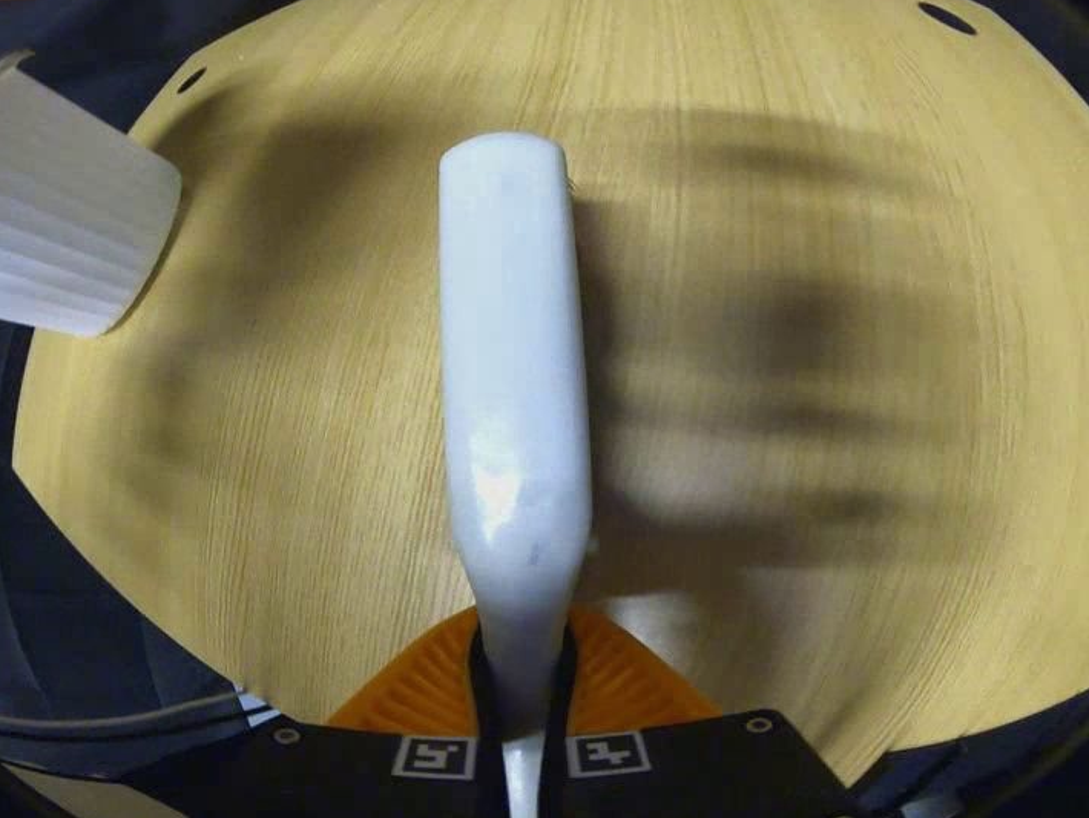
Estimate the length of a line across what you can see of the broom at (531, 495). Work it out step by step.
Physical size: about 3.0 cm
Edges: (449, 500), (591, 492)
Size in the image = sqrt((591 - 449)^2 + (500 - 492)^2) = 142 px
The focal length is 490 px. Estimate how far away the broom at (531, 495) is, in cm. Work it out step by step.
Distance = focal length * physical size / size in the image = 490 * 3.0 / 142 = 10.4 cm
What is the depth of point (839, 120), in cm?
14.4
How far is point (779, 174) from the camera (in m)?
0.15
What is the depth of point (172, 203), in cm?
24.6
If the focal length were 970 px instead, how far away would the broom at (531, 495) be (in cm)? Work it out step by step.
Distance = focal length * physical size / size in the image = 970 * 3.0 / 142 = 20.5 cm
